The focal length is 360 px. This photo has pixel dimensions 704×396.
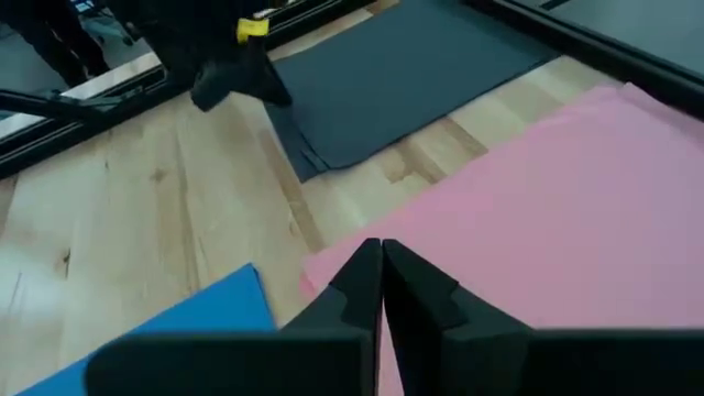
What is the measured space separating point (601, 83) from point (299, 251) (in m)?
0.311

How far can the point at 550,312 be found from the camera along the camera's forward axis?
0.219 meters

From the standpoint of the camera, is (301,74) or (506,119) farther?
(301,74)

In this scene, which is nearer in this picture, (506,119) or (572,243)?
(572,243)

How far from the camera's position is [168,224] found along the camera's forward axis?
13.80 inches

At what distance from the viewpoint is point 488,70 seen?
0.373 m

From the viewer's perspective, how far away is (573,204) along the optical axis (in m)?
0.258

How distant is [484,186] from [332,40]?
0.318 metres

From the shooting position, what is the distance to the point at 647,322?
0.666 ft

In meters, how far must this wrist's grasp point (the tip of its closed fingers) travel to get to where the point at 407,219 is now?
0.180

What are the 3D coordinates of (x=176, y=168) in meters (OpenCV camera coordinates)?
(-0.196, -0.034, 0.401)

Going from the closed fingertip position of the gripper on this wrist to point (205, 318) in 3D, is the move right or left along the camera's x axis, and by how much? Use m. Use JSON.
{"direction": "left", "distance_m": 0.124}

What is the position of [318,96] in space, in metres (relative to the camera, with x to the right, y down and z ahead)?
(-0.038, -0.120, 0.417)

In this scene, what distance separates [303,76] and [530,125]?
274 millimetres

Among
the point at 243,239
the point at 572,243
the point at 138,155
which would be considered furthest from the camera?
the point at 138,155

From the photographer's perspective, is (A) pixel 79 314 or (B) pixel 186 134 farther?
(B) pixel 186 134

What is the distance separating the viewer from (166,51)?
1.502ft

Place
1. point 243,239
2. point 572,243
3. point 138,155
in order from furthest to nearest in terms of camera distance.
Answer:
point 138,155, point 243,239, point 572,243

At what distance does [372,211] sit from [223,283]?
136 mm

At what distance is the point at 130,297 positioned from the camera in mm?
309

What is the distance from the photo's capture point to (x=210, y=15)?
0.306m

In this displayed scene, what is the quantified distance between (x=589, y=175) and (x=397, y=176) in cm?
14.7

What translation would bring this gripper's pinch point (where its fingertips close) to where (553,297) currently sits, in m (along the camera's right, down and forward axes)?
(0.117, 0.044, 0.115)

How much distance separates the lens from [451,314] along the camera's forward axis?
6.3cm

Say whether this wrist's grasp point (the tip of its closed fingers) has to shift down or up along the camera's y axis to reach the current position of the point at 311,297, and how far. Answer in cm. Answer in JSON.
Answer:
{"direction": "down", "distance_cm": 5.5}

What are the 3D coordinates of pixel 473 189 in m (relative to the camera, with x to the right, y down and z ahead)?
(0.098, -0.007, 0.288)

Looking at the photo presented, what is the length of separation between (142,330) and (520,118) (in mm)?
370
